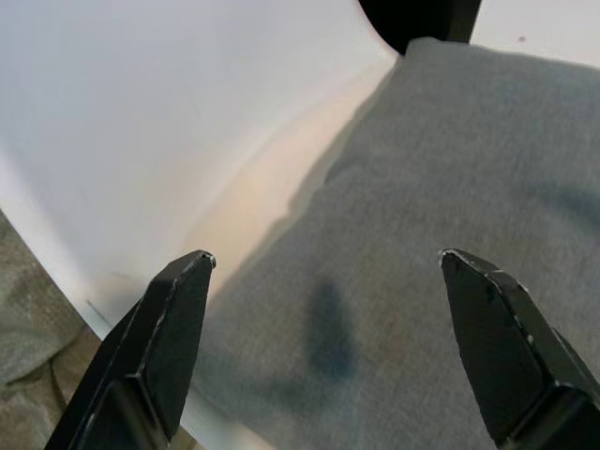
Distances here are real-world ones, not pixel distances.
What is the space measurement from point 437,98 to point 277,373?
0.22 metres

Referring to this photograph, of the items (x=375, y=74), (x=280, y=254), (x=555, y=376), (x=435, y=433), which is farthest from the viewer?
(x=375, y=74)

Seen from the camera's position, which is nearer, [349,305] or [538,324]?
[538,324]

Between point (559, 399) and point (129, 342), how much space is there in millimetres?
78

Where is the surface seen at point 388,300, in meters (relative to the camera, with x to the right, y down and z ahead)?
(0.041, 0.037, 0.184)

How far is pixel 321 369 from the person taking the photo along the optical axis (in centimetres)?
17.8

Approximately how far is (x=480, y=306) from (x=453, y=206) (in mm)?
124

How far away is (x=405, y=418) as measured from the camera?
0.16 m

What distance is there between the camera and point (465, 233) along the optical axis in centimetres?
19.2

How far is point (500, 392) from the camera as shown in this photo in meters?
0.08

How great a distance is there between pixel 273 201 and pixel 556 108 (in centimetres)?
21.3

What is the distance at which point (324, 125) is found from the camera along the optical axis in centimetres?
38.5

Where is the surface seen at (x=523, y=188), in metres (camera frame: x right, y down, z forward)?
(0.119, -0.019, 0.205)

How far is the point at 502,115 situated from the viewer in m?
0.24

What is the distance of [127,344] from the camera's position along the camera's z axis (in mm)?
72

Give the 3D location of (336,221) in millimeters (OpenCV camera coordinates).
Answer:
(19, -1, 219)

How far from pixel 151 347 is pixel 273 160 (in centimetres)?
30.5

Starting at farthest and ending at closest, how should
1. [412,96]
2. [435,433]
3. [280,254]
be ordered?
[412,96] → [280,254] → [435,433]

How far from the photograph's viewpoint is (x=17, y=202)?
236 mm

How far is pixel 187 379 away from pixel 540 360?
73mm

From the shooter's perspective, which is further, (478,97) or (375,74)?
(375,74)

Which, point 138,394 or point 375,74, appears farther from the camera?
point 375,74

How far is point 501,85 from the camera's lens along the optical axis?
26.5 centimetres
